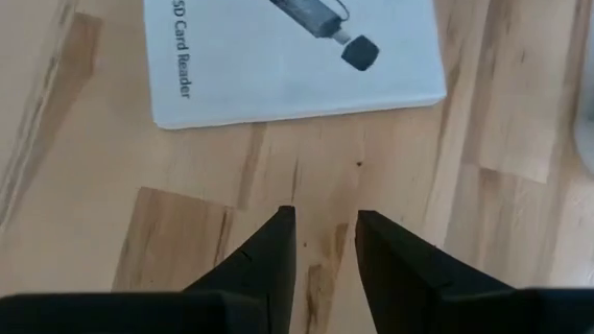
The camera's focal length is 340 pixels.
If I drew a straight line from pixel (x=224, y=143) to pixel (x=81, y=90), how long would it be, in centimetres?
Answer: About 6.1 centimetres
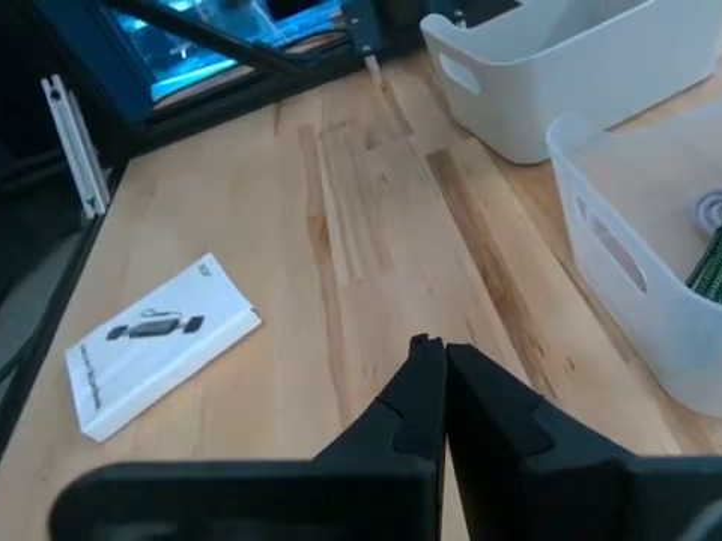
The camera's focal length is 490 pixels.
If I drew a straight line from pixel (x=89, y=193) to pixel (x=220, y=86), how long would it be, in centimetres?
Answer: About 20.4 centimetres
